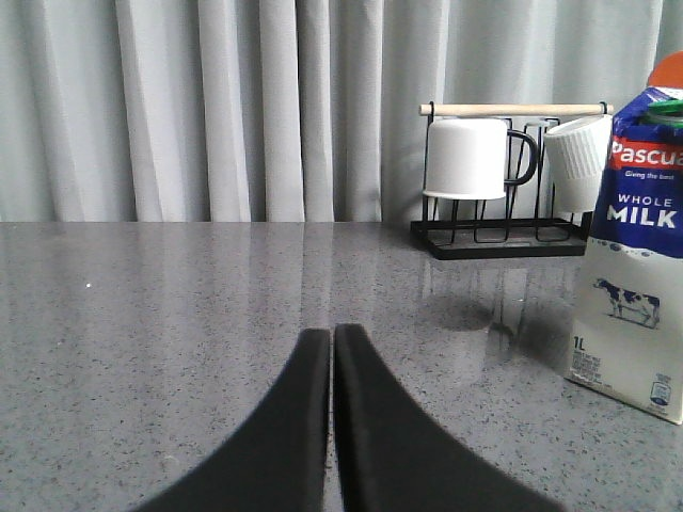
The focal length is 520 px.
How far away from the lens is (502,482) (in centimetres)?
6.3

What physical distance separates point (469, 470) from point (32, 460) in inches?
11.94

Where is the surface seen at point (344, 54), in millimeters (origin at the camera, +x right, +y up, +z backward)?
(3, 253, -748)

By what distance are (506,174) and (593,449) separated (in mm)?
404

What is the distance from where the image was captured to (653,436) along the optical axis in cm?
31.0

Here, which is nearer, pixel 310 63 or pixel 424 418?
pixel 424 418

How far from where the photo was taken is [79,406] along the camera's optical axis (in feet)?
1.092

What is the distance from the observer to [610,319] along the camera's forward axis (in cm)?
33.8

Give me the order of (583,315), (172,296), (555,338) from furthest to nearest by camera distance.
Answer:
(172,296) > (555,338) > (583,315)

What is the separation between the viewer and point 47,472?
0.915ft

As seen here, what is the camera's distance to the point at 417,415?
79 mm

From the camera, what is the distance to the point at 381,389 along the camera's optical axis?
8.7cm

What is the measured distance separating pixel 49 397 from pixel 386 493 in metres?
0.351

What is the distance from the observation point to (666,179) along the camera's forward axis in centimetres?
30.4

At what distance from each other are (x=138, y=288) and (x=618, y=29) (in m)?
0.685

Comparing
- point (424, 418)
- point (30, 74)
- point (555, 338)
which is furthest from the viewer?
point (30, 74)

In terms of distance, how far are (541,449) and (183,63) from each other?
2.121 feet

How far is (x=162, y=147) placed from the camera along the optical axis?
732mm

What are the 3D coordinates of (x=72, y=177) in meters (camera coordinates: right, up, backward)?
(-0.375, 0.076, -0.732)

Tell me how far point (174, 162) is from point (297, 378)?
70.9 centimetres

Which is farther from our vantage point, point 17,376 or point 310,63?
point 310,63

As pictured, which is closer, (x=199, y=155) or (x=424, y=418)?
(x=424, y=418)

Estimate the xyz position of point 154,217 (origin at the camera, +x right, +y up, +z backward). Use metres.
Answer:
(-0.270, 0.022, -0.756)
